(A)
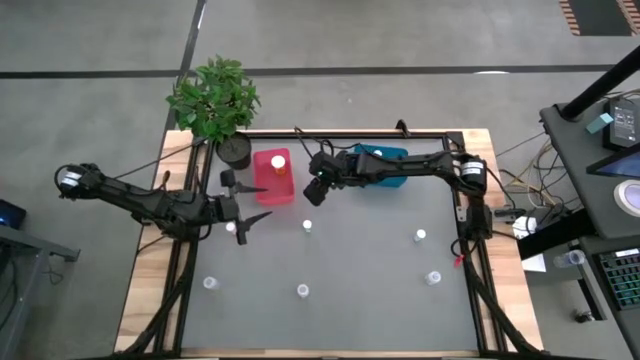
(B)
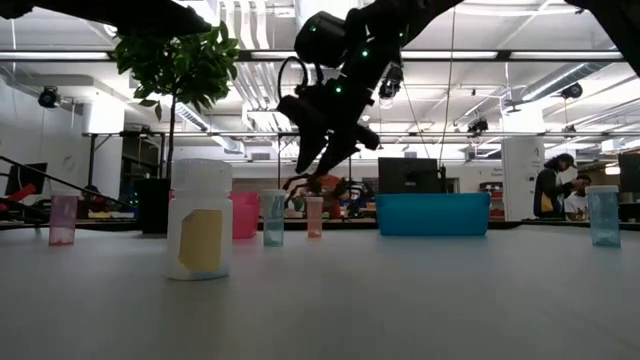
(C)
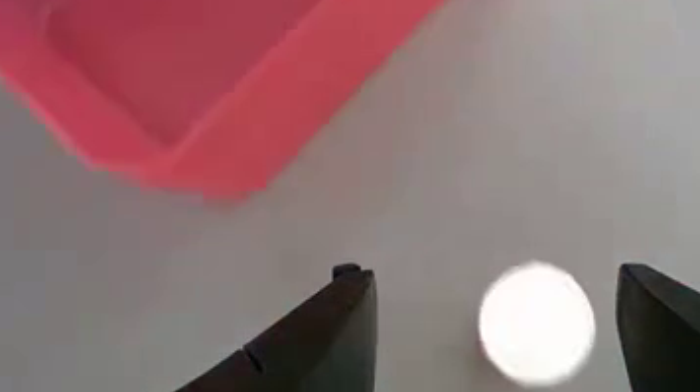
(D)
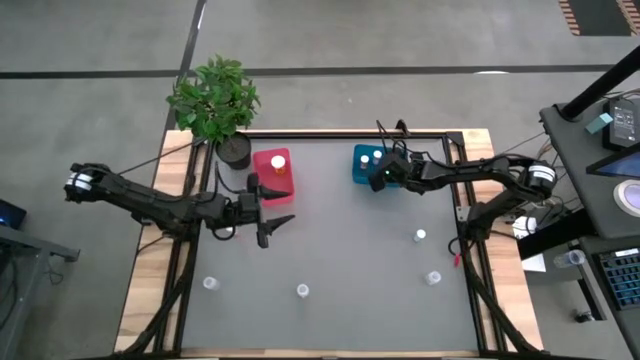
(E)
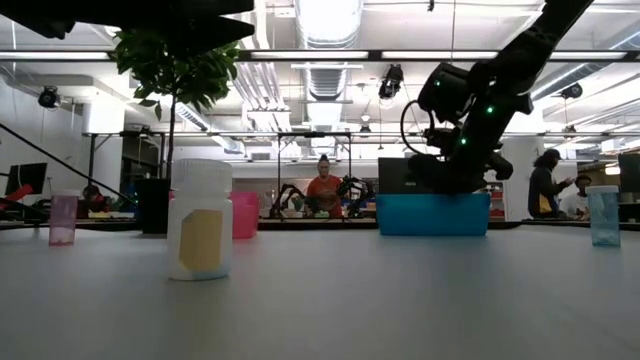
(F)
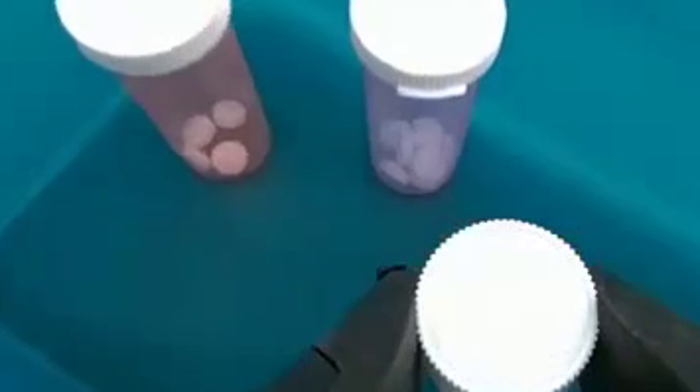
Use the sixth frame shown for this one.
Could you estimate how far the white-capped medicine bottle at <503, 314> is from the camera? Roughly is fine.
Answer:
About 86 mm.
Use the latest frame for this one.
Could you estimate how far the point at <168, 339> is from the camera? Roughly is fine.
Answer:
About 156 mm.
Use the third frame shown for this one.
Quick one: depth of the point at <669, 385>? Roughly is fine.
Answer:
About 81 mm.
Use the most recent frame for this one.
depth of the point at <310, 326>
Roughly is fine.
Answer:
About 155 mm.
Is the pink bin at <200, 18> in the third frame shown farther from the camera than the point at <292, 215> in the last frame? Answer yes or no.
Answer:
Yes.
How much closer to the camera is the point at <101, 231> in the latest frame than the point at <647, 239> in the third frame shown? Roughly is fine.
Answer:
25 mm.
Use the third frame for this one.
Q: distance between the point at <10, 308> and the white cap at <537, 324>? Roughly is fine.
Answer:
About 173 mm.
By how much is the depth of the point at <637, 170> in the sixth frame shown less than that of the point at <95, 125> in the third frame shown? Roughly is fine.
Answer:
43 mm.
